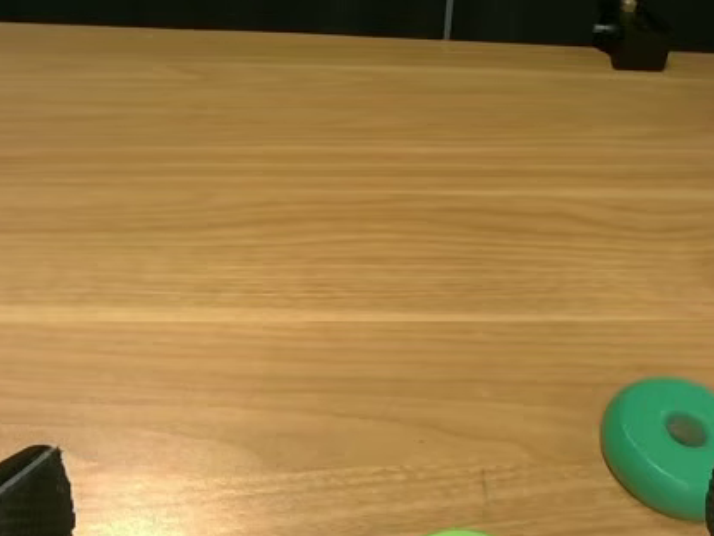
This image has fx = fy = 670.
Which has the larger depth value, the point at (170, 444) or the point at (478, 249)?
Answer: point at (478, 249)
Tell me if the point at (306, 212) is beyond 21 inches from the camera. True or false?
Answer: False.
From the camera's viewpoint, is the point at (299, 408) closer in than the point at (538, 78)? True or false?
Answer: True.
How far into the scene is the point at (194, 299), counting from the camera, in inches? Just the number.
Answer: 12.6
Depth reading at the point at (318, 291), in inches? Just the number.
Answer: 12.9
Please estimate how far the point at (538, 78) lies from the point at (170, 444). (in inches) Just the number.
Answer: 16.3
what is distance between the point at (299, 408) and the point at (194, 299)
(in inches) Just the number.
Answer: 3.2
